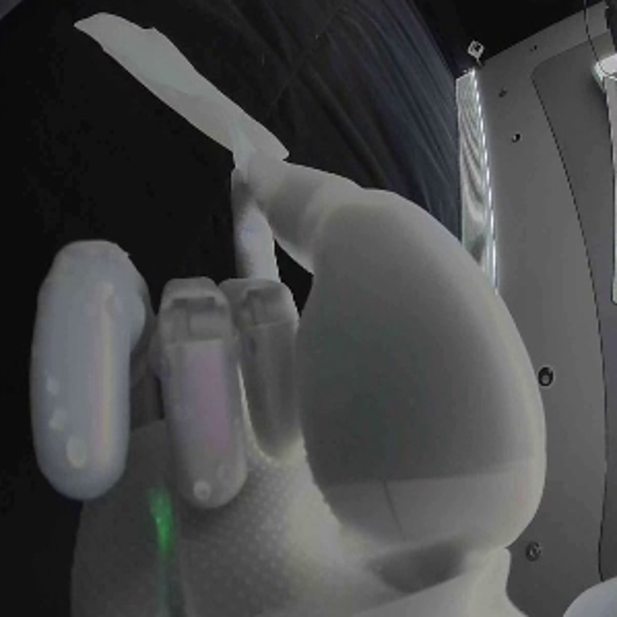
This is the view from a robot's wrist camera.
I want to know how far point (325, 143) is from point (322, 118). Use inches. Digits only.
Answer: 3.1
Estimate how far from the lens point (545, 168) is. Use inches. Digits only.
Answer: 48.7
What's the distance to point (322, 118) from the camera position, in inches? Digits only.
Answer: 33.2
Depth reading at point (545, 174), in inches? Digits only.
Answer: 48.3
